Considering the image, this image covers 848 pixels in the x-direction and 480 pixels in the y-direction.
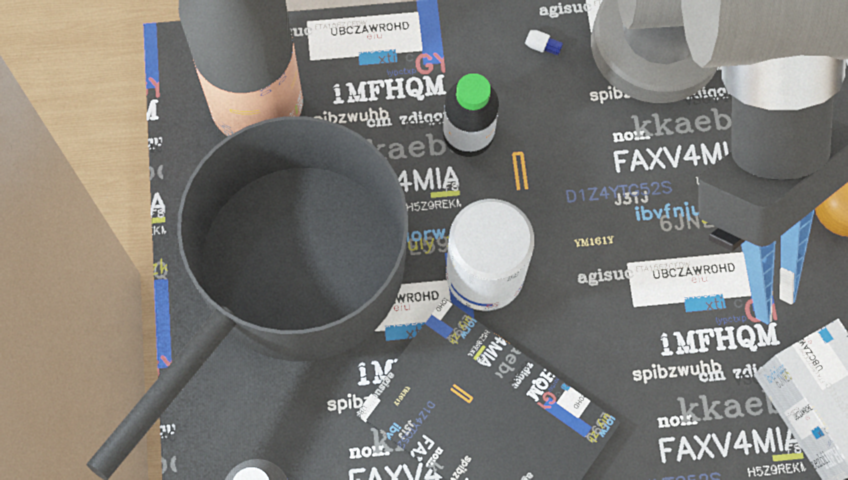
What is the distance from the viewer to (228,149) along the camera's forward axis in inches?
47.65

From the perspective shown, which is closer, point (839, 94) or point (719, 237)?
point (719, 237)

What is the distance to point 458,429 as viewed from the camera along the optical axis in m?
1.223

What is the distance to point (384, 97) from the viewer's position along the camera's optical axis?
1.336 m

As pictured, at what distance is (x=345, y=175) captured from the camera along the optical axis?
1303 millimetres

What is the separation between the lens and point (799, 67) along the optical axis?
831 mm

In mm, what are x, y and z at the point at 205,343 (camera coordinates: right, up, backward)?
(-183, -87, -1132)

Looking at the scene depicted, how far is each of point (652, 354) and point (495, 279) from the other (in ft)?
0.623

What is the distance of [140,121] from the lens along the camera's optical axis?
2250mm

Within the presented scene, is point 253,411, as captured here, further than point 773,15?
Yes

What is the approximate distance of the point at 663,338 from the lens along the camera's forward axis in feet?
4.144

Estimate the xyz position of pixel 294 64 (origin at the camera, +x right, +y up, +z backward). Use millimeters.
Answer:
(-115, 156, -1199)

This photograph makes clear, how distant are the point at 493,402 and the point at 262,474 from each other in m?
0.244

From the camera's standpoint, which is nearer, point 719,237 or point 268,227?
point 719,237

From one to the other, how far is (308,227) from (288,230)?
0.063ft

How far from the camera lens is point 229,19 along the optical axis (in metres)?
1.069

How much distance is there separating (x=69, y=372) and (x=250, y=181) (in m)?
0.445

